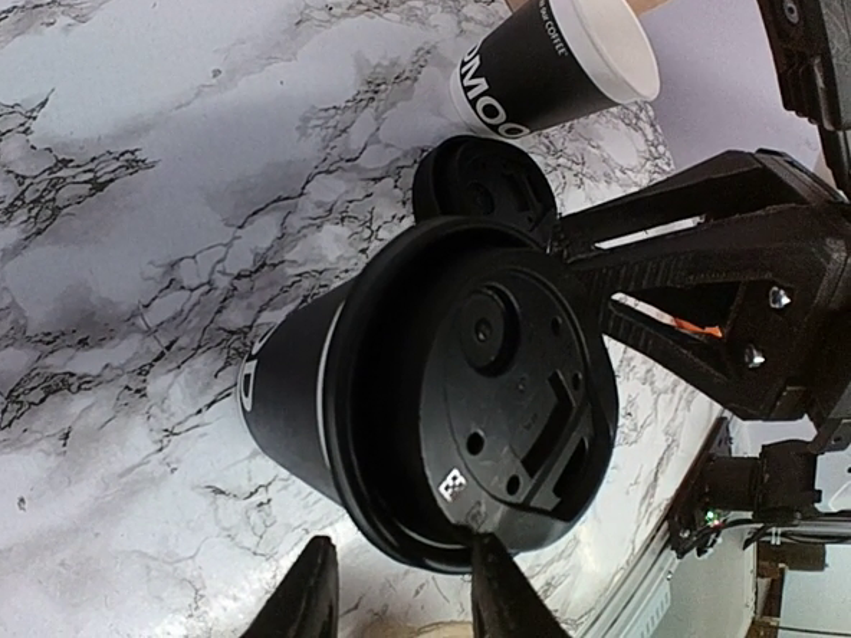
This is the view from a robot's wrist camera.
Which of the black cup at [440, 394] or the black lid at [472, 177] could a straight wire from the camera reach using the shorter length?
the black cup

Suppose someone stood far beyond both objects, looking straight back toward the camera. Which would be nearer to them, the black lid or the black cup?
the black lid

